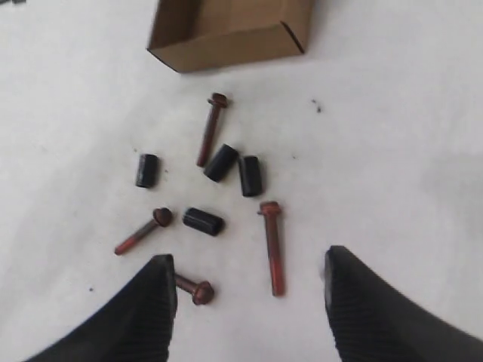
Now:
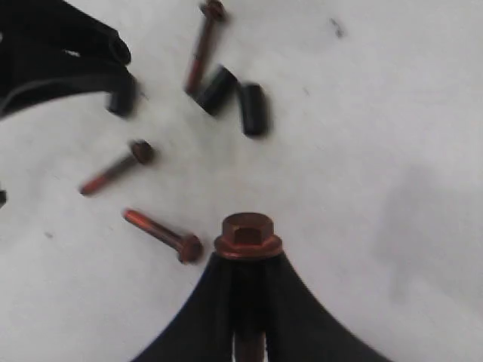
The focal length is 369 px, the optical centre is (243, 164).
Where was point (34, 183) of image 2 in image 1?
[78, 247]
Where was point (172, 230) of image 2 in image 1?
[189, 282]
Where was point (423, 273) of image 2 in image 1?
hidden
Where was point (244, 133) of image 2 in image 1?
[244, 195]
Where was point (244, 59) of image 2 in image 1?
[243, 136]
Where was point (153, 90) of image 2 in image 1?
[172, 164]
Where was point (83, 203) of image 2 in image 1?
[117, 261]
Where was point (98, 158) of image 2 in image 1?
[129, 223]
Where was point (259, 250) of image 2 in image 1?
moved
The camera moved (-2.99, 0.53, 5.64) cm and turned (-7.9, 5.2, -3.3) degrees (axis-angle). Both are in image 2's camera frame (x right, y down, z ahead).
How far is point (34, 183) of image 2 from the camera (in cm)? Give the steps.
Match in image 1: (78, 247)
Lens distortion: small
Without the rotation = (78, 247) rotated by (7.9, -5.2, 3.3) degrees = (37, 187)
Parallax in y = 187 - 183 = 4 px, too small to triangulate
Depth: about 34.5 cm
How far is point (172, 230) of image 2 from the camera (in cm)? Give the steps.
Match in image 1: (189, 282)
Lens distortion: small
Without the rotation = (189, 282) rotated by (7.9, -5.2, 3.3) degrees = (151, 225)
Parallax in x = 151 - 172 = -21 px
Pixels from centre = 151 - 243 = -92 px
Depth = (focal length * move right - pixels from centre * move ahead) / parallax = (369 * (-2.99) - (-92) * 5.64) / (-21) = (-1103.31 - (-518.88)) / (-21) = -584.43 / (-21) = 27.8 cm
